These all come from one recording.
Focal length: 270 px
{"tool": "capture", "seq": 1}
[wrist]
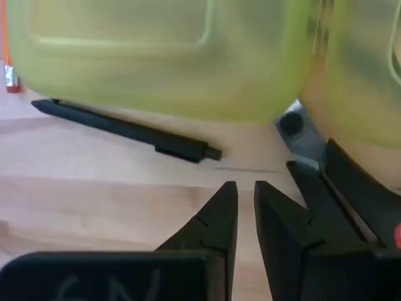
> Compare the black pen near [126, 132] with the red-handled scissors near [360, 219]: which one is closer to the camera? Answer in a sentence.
The closer one is the red-handled scissors.
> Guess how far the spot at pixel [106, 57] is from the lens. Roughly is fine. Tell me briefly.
Maybe 0.17 m.
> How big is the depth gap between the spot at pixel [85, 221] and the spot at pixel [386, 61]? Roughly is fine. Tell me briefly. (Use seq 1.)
Looks like 0.11 m.
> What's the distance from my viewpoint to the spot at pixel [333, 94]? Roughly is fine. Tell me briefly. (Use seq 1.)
Estimated at 0.12 m.
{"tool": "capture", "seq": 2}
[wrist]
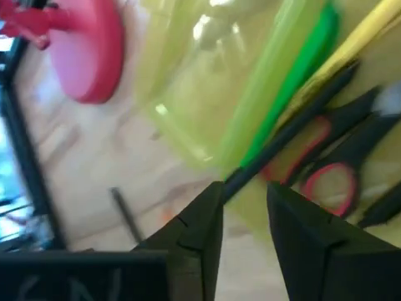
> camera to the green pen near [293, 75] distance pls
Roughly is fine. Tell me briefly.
Somewhere near 0.18 m.
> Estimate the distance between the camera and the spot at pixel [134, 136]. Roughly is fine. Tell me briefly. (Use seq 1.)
About 0.17 m.
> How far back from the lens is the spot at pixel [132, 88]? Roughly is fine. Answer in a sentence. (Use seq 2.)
The spot at pixel [132, 88] sits about 0.33 m away.
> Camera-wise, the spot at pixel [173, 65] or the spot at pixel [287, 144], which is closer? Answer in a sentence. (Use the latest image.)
The spot at pixel [287, 144] sits closer.
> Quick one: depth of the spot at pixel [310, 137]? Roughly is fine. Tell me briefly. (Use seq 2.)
Roughly 0.19 m from the viewpoint.
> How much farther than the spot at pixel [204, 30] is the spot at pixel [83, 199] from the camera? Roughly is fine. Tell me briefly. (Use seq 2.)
By about 0.24 m.
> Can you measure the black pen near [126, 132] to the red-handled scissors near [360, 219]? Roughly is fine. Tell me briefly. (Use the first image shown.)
Approximately 0.14 m.
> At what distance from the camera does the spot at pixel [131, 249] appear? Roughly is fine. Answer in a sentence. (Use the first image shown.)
It's 0.20 m away.
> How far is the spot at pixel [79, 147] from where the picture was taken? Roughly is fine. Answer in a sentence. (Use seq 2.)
Its depth is about 0.46 m.
